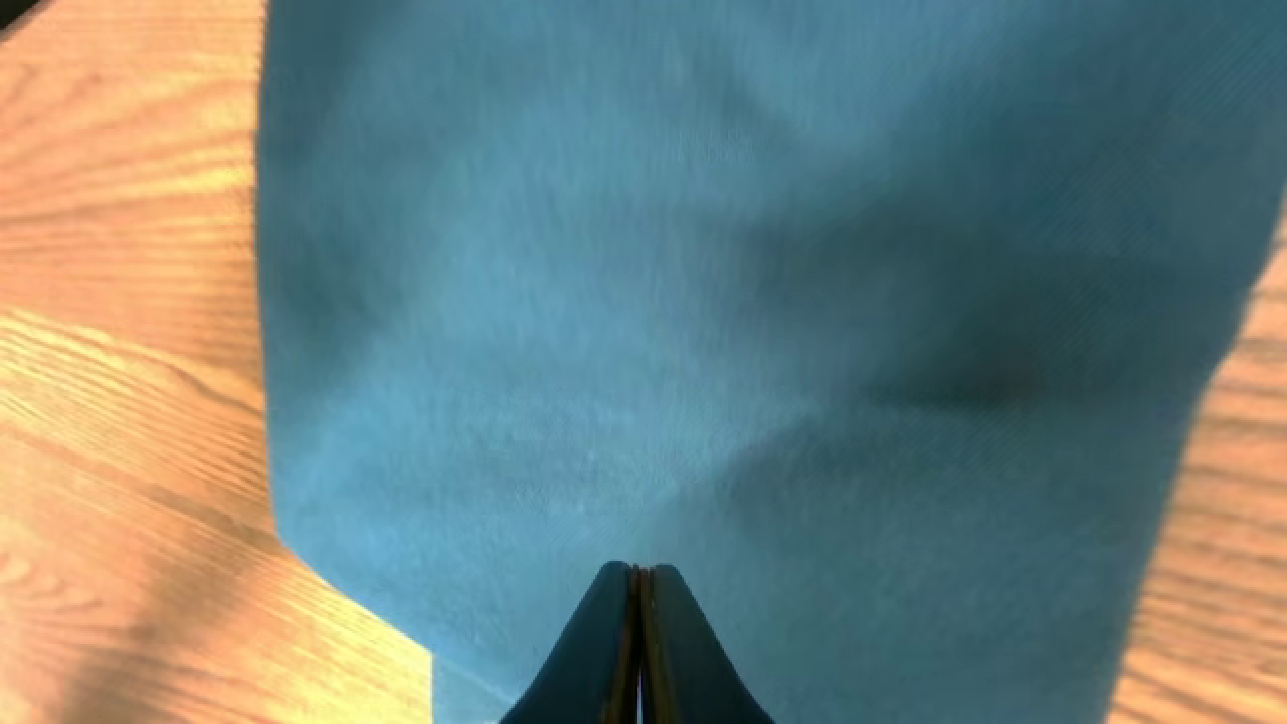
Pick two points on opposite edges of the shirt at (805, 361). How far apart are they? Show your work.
True size ≈ 30.0 cm
Edges: (266, 361), (1217, 361)
Size in pixels = 1217 - 266 = 951 px
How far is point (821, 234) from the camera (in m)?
0.156
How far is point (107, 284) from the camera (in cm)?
30.4
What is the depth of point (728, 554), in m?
0.185
